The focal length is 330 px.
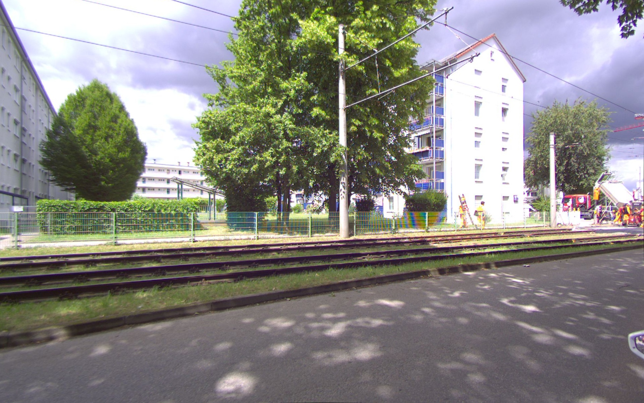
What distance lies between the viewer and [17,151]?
28.4m

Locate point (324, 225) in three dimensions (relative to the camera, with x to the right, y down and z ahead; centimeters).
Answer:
(-1, 118, 1849)

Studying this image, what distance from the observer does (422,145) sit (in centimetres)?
2957

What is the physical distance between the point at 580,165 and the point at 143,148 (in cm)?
6438

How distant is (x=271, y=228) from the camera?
1693cm

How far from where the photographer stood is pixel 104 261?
27.9ft

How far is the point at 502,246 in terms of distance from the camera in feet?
38.1

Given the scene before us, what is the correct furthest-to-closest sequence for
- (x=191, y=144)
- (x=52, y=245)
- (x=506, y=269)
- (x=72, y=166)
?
(x=72, y=166) > (x=191, y=144) > (x=52, y=245) > (x=506, y=269)

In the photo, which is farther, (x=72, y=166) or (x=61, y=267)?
(x=72, y=166)

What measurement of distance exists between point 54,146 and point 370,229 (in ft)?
102

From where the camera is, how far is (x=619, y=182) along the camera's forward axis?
3693 cm

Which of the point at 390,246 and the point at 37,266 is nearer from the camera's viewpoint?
the point at 37,266

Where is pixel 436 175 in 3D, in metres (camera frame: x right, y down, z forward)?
(10.05, -2.46, 29.51)

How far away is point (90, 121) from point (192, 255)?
96.5 ft

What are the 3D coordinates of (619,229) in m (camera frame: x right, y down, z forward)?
(19.37, 1.60, 21.72)

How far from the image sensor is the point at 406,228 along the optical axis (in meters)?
18.2

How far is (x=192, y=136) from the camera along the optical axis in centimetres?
1702

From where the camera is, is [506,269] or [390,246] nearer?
[506,269]

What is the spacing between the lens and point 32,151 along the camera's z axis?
3516cm

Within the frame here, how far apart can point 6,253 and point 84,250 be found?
66.4 inches

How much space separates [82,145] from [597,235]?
39.3m

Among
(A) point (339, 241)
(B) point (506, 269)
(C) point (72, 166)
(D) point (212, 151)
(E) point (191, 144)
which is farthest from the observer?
(C) point (72, 166)

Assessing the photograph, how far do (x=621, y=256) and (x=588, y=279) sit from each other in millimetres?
4720
